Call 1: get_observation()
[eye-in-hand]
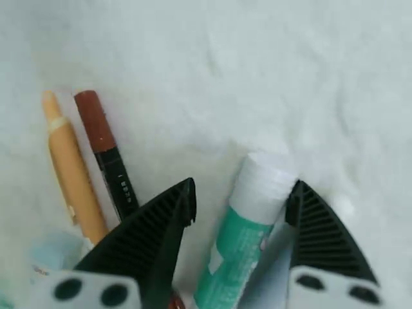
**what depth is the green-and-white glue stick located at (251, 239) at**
The picture puts the green-and-white glue stick located at (251, 239) at a depth of 0.127 metres.

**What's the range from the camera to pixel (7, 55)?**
As far as I can tell, pixel (7, 55) is 0.138 metres from the camera.

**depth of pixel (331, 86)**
In camera coordinates, pixel (331, 86) has a depth of 0.121 metres.

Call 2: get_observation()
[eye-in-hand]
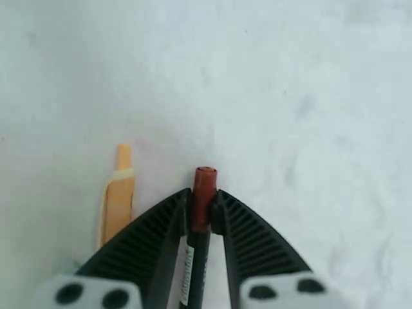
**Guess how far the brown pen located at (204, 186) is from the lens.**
From the viewpoint of this photo, the brown pen located at (204, 186) is 0.130 metres away.

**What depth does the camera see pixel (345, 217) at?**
The depth of pixel (345, 217) is 0.143 metres.

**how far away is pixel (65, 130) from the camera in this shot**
Pixel (65, 130) has a depth from the camera of 0.143 metres.

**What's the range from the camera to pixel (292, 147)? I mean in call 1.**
Relative to the camera, pixel (292, 147) sits at a depth of 0.128 metres.

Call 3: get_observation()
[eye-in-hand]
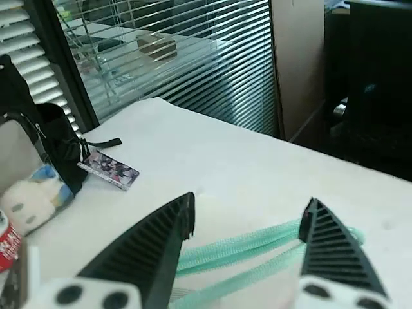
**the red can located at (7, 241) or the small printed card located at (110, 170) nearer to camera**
Measured from the camera, the closer of the red can located at (7, 241) and the small printed card located at (110, 170) is the red can.

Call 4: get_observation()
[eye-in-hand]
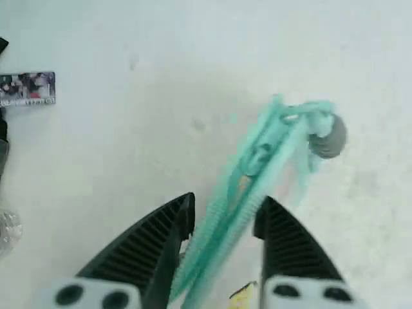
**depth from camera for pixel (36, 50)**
Pixel (36, 50) has a depth from the camera of 0.437 metres.

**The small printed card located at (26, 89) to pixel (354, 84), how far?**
The segment joining the small printed card located at (26, 89) and pixel (354, 84) has a length of 0.421 metres.

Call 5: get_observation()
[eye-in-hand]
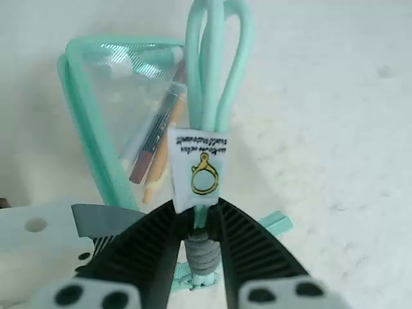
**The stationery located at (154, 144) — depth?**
From the viewpoint of this photo, the stationery located at (154, 144) is 0.298 metres away.

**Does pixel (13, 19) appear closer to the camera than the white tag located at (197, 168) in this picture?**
no

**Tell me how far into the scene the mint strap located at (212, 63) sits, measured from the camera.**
The scene depth at the mint strap located at (212, 63) is 0.111 metres.

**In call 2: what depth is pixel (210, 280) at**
Along the camera's viewing axis, pixel (210, 280) is 0.152 metres out.

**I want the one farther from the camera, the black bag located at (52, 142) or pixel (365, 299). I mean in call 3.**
Between the black bag located at (52, 142) and pixel (365, 299), the more distant from the lens is the black bag located at (52, 142).

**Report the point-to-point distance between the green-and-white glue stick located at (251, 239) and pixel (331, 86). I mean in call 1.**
The 3D distance between the green-and-white glue stick located at (251, 239) and pixel (331, 86) comes to 0.073 metres.

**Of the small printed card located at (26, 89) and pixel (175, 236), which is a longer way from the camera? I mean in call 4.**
Between the small printed card located at (26, 89) and pixel (175, 236), the greater distance from the camera belongs to the small printed card located at (26, 89).

